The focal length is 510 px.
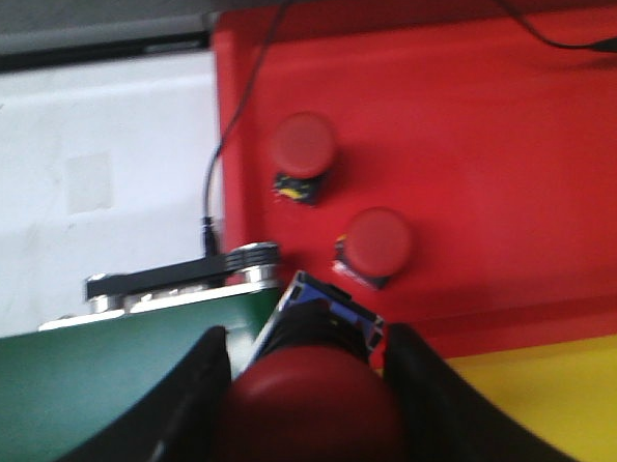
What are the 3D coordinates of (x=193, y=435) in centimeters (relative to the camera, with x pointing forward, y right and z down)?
(8.2, -1.8, 3.3)

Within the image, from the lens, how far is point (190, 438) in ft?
0.265

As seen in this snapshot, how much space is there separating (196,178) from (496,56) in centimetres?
23.6

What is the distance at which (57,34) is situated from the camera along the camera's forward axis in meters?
0.354

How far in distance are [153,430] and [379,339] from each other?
0.102m

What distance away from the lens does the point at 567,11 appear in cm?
37.9

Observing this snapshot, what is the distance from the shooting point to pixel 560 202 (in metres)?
0.353

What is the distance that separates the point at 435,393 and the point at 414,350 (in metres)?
0.016

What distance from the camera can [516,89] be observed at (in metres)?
0.371

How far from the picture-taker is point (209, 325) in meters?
0.272

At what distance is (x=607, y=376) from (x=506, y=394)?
0.066 m

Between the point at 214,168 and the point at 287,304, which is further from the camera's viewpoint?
the point at 214,168

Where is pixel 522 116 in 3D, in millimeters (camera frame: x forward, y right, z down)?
(367, 152, -82)

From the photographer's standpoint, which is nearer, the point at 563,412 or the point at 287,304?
the point at 287,304

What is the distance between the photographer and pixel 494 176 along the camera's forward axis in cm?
35.7

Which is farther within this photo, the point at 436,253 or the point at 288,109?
the point at 288,109

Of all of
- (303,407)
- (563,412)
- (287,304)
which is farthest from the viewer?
(563,412)

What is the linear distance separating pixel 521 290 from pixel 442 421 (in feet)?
0.945

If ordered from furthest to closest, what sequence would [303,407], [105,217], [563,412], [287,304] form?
[105,217] > [563,412] > [287,304] > [303,407]

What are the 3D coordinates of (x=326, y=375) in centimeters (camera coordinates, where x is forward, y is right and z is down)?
(8.8, 0.3, 2.5)

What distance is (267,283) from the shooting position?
27.7 centimetres

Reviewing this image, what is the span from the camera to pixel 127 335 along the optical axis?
27.1 cm

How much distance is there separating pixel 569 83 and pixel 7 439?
1.369 feet
